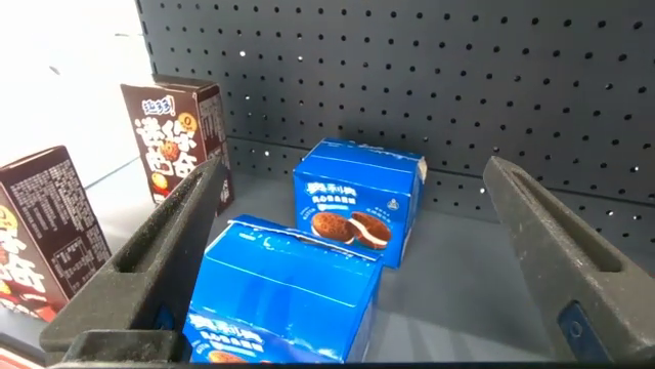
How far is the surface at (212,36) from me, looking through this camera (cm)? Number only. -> 38.5
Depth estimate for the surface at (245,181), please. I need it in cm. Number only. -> 45.3
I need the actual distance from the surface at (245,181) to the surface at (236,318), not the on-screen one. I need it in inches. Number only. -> 11.8
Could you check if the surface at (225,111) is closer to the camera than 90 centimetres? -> Yep
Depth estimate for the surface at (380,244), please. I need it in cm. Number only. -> 31.8
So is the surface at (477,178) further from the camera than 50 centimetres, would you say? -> Nope
